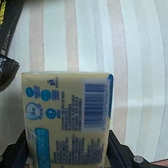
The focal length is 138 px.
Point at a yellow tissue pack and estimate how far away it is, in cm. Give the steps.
Pixel: (68, 123)
Edges: (25, 127), (109, 128)
Size in the image = √((109 − 25)² + (128 − 127)²) = 84 px
Real size ≈ 5.5 cm
Distance = focal length × real size ÷ size in the image = 138 × 5.5 ÷ 84 = 9.0 cm
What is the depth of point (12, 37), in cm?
11.2
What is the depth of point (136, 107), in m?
0.110
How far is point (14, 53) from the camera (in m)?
0.114
